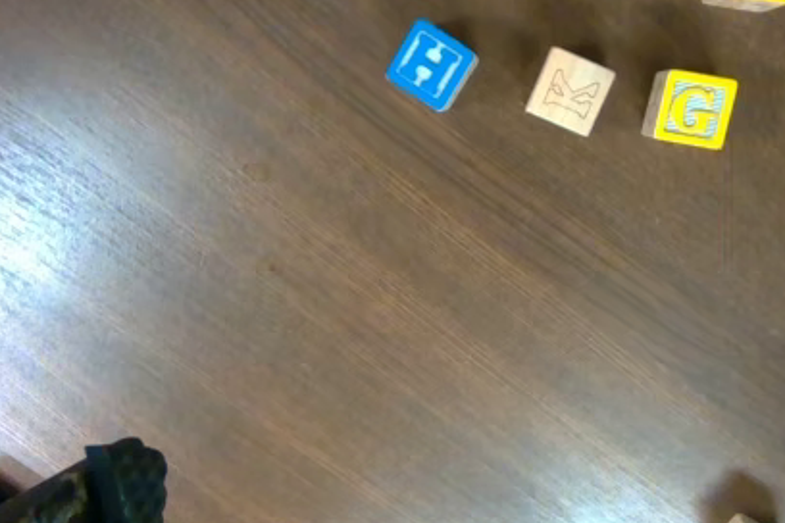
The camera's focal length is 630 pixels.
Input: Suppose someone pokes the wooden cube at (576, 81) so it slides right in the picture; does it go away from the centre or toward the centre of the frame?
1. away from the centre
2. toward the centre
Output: 1. away from the centre
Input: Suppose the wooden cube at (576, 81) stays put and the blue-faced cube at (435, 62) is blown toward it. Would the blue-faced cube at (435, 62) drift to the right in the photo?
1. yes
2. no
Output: 1. yes
